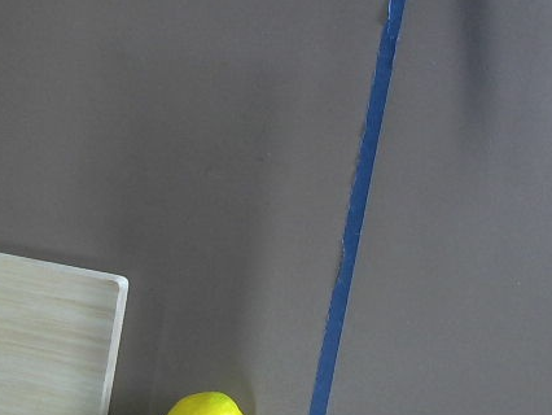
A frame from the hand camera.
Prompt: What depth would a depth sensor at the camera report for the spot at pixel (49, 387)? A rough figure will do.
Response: 38 cm.

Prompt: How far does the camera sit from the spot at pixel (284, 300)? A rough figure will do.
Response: 37 cm.

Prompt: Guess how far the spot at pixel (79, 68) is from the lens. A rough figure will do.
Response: 37 cm.

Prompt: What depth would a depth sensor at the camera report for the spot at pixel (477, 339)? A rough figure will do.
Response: 36 cm.

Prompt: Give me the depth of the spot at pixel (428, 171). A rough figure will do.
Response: 36 cm.

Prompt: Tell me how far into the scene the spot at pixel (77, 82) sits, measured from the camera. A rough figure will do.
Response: 37 cm.

